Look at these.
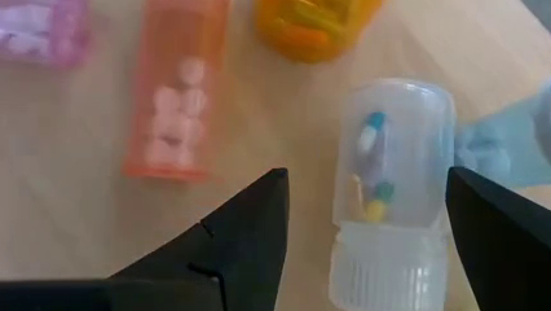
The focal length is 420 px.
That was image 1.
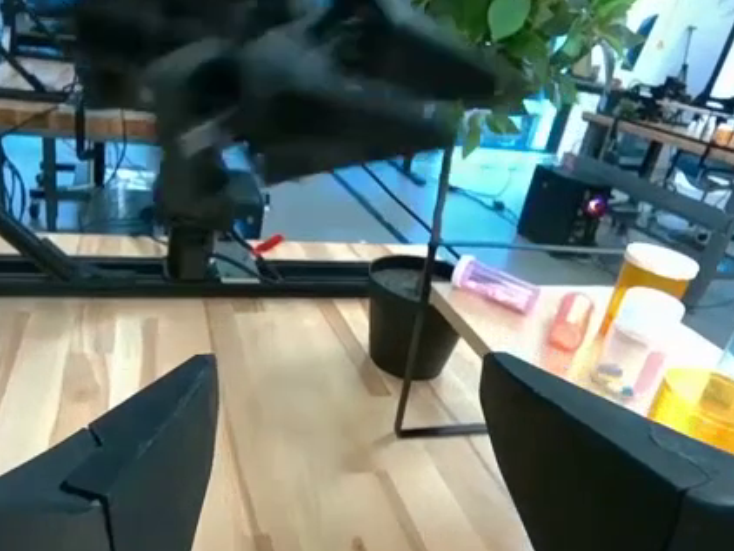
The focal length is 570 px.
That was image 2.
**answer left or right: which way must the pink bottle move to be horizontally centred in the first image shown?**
Right

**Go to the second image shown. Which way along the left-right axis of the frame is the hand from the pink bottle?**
Left

